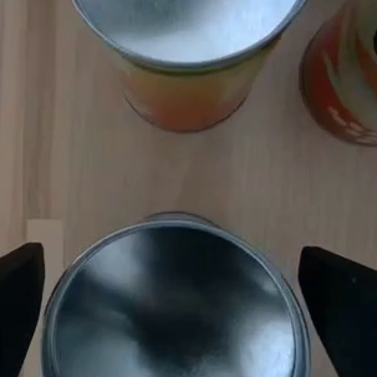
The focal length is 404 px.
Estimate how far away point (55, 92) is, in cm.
35.6
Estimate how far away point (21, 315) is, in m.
0.089
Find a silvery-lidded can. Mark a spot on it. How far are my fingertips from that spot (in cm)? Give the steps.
Where the fingertips would meet: pixel (181, 268), depth ≈ 11.0 cm
Silvery-lidded can: pixel (172, 331), depth ≈ 10.4 cm
Ahead = object depth − fingertip depth = 10.4 − 11.0 = -0.6 cm
Right of the fingertips ≈ -0.3 cm
Down from the fingertips ≈ 1.5 cm
Total distance = √(ahead² + right² + down²) = √((-0.6)² + (-0.3)² + 1.5²) = 1.6 cm
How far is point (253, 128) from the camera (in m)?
0.196
